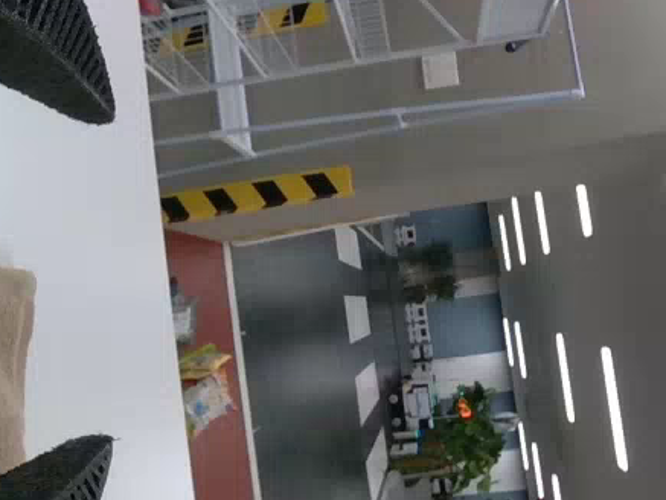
Tell me whether point <651, 298> is closer to the camera than point <653, 48>.
no
Quick one: depth of point <416, 314> (meters)?
about 10.98 metres
How much distance separates the camera from point <480, 397> (meters)?
about 10.15 metres
Work out whether point <621, 235> or point <209, 226> is the more distant one.
point <621, 235>
Is point <441, 201> less than 4 metres away from where the picture was taken?
yes
